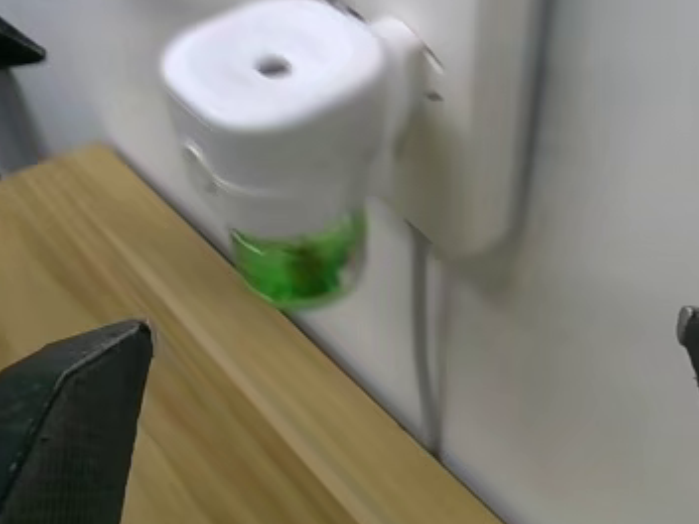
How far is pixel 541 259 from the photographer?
0.872 feet

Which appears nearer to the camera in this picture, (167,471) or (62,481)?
(62,481)

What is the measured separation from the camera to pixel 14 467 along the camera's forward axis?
66 mm

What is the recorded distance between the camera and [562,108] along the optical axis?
22.5 cm

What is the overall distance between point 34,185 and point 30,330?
187mm

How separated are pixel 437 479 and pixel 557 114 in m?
0.22

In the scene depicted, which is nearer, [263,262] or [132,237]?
[263,262]

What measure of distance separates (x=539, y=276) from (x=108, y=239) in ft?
1.24

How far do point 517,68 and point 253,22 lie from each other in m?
0.07

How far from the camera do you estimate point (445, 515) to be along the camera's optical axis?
0.37m

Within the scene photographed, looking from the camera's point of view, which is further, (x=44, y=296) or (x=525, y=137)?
(x=44, y=296)

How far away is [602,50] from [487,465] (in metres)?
0.24

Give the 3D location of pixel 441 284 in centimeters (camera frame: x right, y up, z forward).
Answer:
(4.1, -1.0, 34.3)

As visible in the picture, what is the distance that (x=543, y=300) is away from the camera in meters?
0.28

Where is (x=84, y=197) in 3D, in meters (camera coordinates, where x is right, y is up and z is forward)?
(-0.208, 0.050, 0.610)

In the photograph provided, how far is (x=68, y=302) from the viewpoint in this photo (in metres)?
0.51

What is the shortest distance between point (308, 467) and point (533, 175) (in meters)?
0.21

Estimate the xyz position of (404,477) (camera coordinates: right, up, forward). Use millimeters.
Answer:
(27, -107, 383)

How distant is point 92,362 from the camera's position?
85mm

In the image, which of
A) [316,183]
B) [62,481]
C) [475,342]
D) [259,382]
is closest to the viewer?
[62,481]

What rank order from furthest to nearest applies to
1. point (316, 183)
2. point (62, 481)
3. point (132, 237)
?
point (132, 237) > point (316, 183) > point (62, 481)

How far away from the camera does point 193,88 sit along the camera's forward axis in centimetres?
18.8

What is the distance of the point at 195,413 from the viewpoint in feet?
1.39
